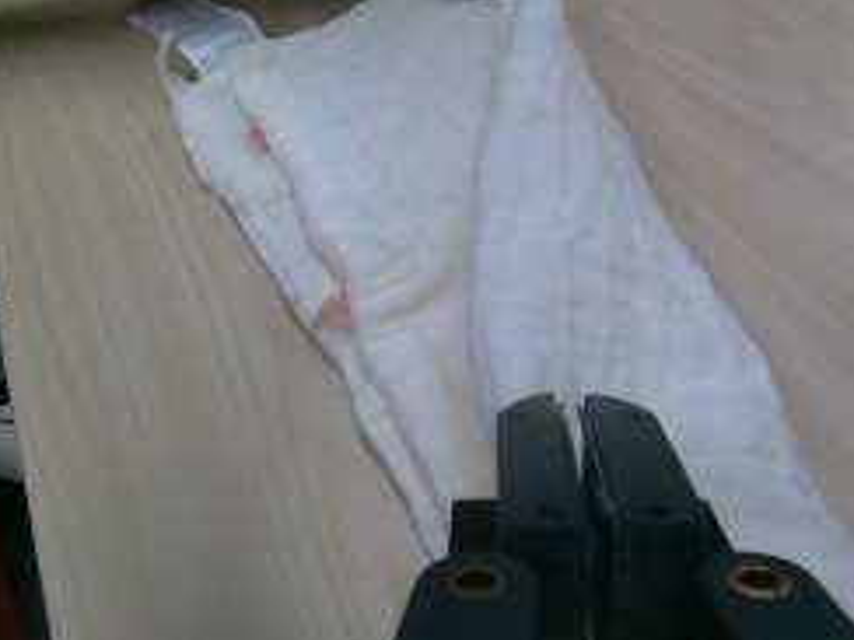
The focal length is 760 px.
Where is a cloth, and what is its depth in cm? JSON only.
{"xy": [407, 145], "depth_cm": 23.1}
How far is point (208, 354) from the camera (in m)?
0.20
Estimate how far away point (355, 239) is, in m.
0.21
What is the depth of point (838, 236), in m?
0.19
